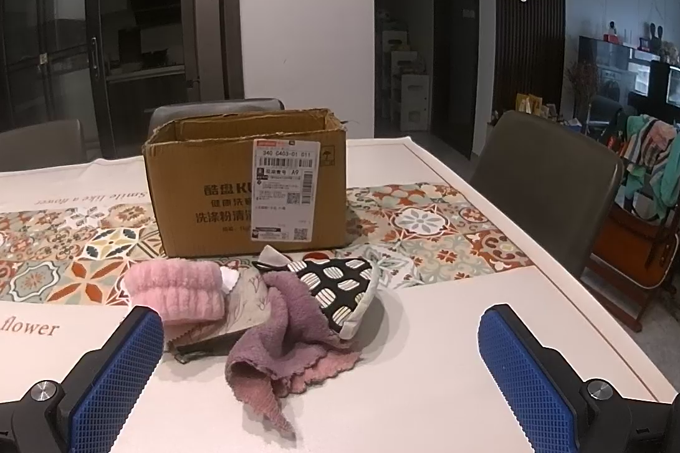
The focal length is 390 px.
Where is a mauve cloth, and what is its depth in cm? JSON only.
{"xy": [295, 349], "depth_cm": 31.3}
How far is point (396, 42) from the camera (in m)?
3.896
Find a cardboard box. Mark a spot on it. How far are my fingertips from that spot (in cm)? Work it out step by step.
Where the fingertips would meet: at (323, 301), depth: about 12.9 cm
Cardboard box: at (205, 164), depth: about 41.4 cm
Forward = object depth - fingertip depth = 41.4 - 12.9 = 28.5 cm
Right of the fingertips: about -12.8 cm
Down from the fingertips: about -7.2 cm
Total distance = sqrt(forward^2 + right^2 + down^2) = sqrt(28.5^2 + (-12.8)^2 + (-7.2)^2) = 32.1 cm
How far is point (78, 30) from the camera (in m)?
1.520
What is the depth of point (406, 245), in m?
0.483
